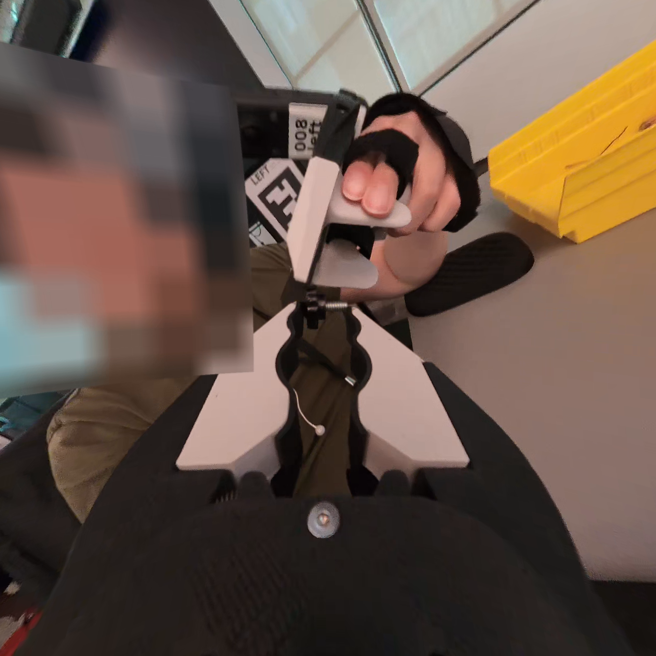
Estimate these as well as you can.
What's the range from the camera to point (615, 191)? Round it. 0.30 m
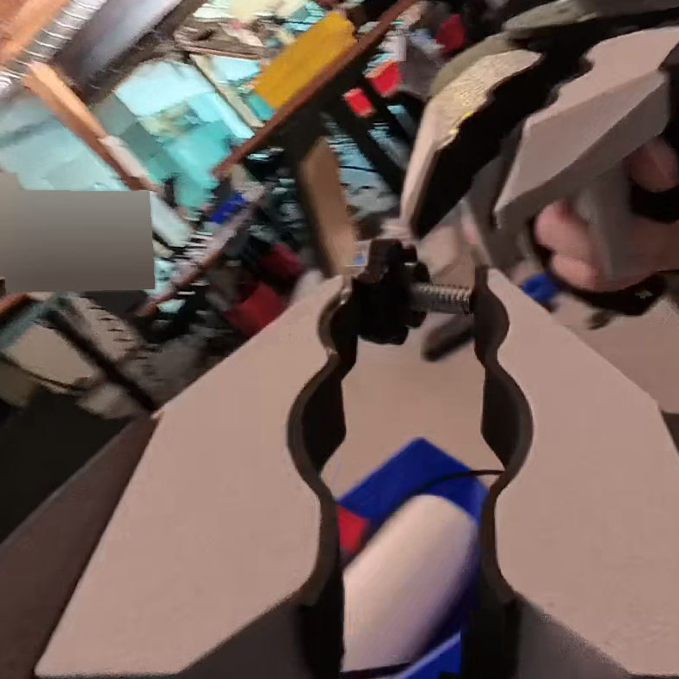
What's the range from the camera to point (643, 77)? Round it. 0.17 m
